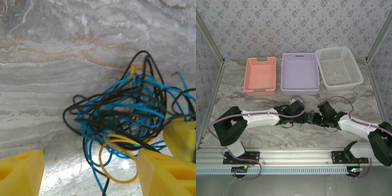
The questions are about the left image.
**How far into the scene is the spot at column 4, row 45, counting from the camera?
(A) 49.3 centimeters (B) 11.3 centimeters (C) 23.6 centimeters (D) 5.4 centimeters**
B

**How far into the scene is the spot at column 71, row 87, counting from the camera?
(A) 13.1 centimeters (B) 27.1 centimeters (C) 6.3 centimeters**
A

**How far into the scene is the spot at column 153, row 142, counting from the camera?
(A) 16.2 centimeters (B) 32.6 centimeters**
A

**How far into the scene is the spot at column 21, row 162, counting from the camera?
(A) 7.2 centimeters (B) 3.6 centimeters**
A

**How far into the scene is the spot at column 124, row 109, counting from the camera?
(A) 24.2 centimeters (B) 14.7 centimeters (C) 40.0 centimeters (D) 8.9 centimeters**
B

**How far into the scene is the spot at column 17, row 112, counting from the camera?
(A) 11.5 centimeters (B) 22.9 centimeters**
A

